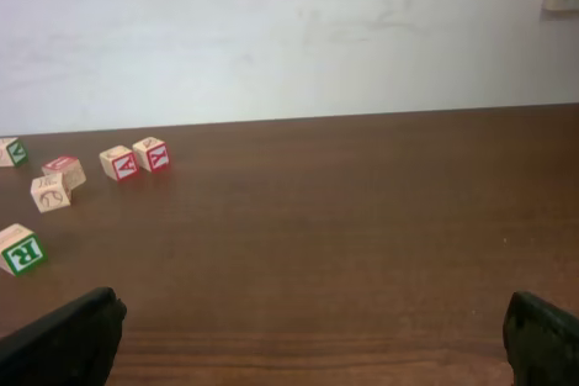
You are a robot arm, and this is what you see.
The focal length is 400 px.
* **the block at [14, 248] L/R of the fingertips:** left
* **the block at [14, 248] ahead of fingertips along the gripper's pointing direction (mm):** 211
